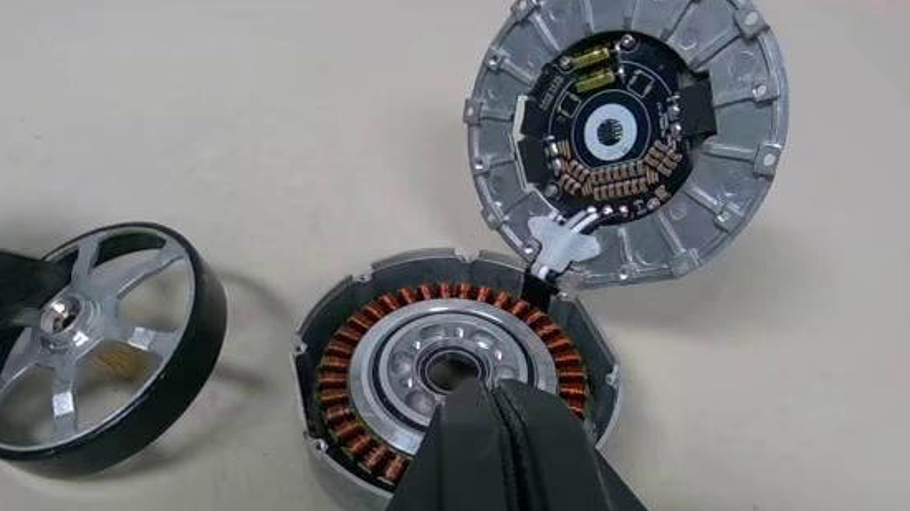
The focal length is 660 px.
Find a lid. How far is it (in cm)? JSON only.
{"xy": [626, 113], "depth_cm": 18.1}
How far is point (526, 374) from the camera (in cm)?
18.0
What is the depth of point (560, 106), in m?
0.19
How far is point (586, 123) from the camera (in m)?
0.19
